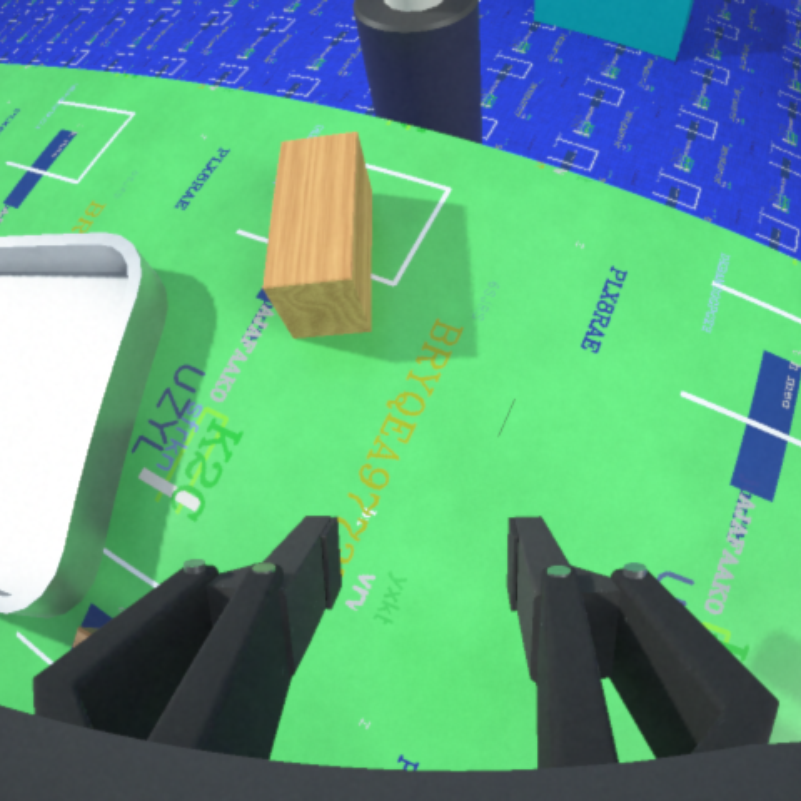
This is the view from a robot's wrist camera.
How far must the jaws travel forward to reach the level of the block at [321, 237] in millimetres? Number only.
115
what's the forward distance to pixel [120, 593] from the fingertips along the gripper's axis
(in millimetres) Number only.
87
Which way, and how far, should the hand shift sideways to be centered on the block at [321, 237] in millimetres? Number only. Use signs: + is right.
-51
